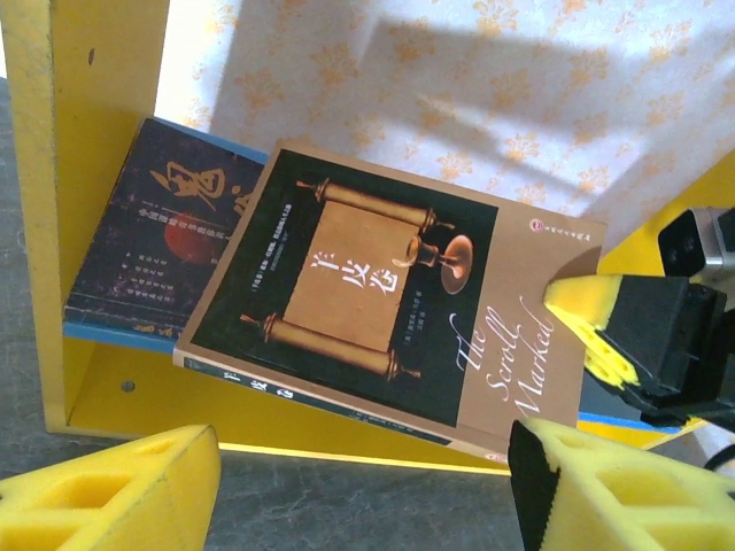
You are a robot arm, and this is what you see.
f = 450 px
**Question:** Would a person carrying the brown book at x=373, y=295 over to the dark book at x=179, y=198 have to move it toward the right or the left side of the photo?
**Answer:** left

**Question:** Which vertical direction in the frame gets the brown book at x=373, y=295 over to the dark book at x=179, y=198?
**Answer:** up

